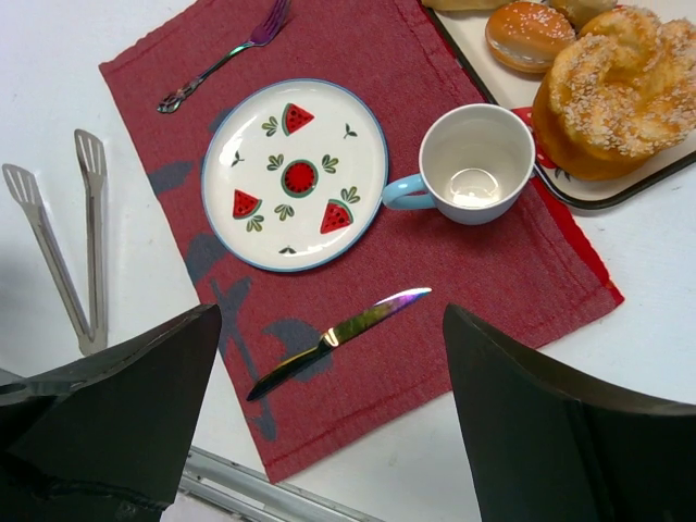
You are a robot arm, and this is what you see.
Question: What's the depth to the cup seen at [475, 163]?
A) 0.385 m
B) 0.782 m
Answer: A

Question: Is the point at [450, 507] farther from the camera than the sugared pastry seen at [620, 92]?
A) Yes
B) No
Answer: A

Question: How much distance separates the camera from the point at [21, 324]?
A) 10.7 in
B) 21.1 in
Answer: B

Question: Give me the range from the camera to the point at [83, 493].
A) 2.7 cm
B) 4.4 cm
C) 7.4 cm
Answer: C

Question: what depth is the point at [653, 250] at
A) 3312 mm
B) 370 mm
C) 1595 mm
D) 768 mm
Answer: B

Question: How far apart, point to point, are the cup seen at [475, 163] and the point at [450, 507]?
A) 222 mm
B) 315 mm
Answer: B

